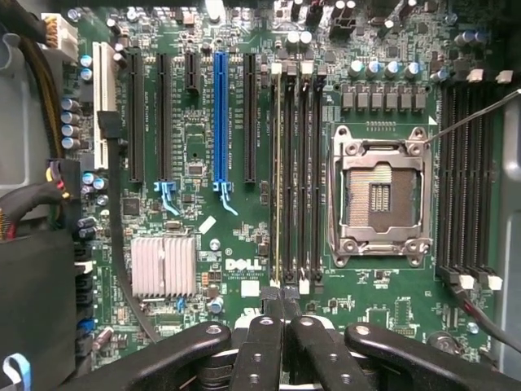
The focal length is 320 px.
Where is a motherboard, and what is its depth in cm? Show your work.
Position in the image: (282, 164)
Edge pixels: (84, 184), (499, 177)
Size in pixels = √((499 - 84)² + (184 - 177)²) = 415 px
Physical size ≈ 30.8 cm
Depth = focal length × physical size / size in pixels = 320 × 30.8 / 415 = 23.7 cm
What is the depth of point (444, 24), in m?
0.233
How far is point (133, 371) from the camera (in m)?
0.079
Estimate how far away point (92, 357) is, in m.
0.242
